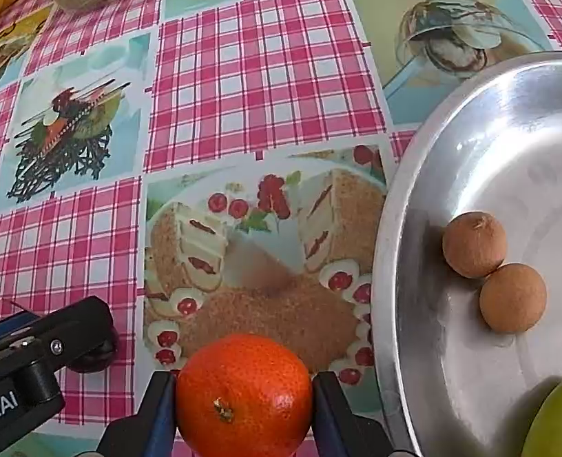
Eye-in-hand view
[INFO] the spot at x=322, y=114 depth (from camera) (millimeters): 206
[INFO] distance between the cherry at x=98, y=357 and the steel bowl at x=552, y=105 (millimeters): 238
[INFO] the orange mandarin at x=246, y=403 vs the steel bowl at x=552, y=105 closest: orange mandarin
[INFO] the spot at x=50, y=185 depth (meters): 0.226
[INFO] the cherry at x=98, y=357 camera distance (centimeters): 16.1
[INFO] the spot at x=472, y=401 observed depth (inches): 5.5
